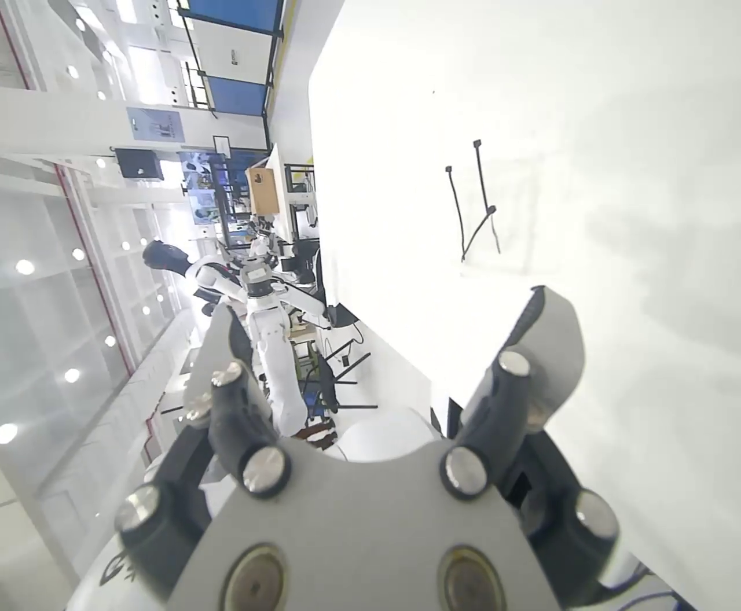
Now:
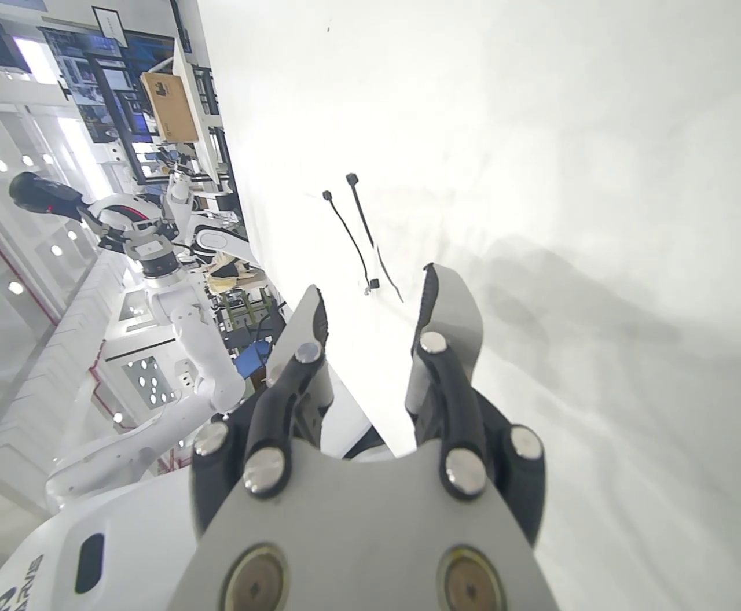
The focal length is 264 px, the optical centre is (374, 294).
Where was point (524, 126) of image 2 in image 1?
[594, 92]
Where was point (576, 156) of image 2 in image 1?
[632, 95]
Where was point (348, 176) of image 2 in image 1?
[475, 142]
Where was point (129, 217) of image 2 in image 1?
[220, 271]
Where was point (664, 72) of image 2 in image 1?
[670, 41]
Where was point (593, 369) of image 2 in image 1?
[677, 223]
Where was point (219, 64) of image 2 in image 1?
[324, 145]
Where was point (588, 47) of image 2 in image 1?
[626, 43]
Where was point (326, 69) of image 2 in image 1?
[433, 114]
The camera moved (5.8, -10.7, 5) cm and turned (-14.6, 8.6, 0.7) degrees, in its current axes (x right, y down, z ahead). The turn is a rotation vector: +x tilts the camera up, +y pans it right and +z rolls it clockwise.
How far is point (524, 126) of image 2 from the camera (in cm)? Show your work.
Same point in image 1: (594, 92)
Lens distortion: small
With the camera's turn undone = (594, 92) rotated by (14.6, -8.6, -0.7) degrees = (577, -9)
Parallax in y = -9 - 126 = -135 px
Pixels from centre = -9 - 294 = -303 px
Depth = (focal length · move down - pixels from centre · move ahead) / parallax = (264 · (-10.7) - (-303) · 5) / (-135) = (-2824.8 - (-1515)) / (-135) = -1309.8 / (-135) = 9.7 cm
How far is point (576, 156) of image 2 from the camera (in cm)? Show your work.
Same point in image 1: (632, 95)
Lens distortion: small
With the camera's turn undone = (632, 95) rotated by (14.6, -8.6, -0.7) degrees = (613, 1)
Parallax in y = 1 - 156 = -155 px
Pixels from centre = 1 - 294 = -293 px
Depth = (focal length · move down - pixels from centre · move ahead) / parallax = (264 · (-10.7) - (-293) · 5) / (-155) = (-2824.8 - (-1465)) / (-155) = -1359.8 / (-155) = 8.8 cm
